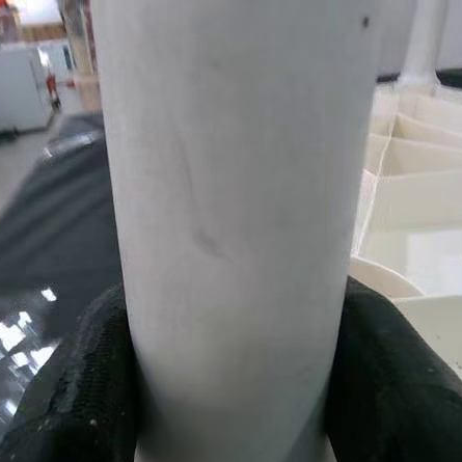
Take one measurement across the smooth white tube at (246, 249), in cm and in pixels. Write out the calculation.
Physical size ≈ 3.4 cm
Opposite edges: (120, 249), (349, 249)
Apparent size = 349 − 120 = 229 px
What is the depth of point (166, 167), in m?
0.055
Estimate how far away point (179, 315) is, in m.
0.061
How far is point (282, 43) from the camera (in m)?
0.050
